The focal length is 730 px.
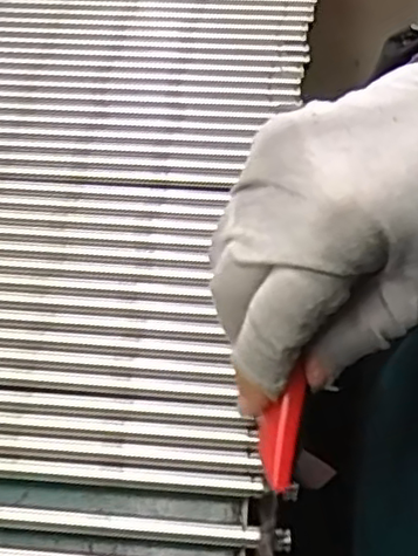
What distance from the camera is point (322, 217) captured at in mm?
211

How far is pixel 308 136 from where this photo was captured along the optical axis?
0.230m

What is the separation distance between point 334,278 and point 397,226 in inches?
0.95

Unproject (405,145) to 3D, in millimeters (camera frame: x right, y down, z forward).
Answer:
(61, -41, 219)

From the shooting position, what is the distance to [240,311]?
0.237 meters

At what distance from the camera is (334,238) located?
20.9cm

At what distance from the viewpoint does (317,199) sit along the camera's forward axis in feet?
0.696

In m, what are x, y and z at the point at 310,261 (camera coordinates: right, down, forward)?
(0.030, -0.005, 0.212)

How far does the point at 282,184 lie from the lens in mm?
224

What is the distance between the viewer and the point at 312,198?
0.701 ft

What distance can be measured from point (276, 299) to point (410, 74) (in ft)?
0.312

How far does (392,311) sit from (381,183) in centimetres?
4.4

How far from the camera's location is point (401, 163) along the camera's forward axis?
0.708 ft

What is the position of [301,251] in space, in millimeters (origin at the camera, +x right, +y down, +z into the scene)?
(27, -8, 214)

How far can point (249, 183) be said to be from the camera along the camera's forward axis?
23.9 cm
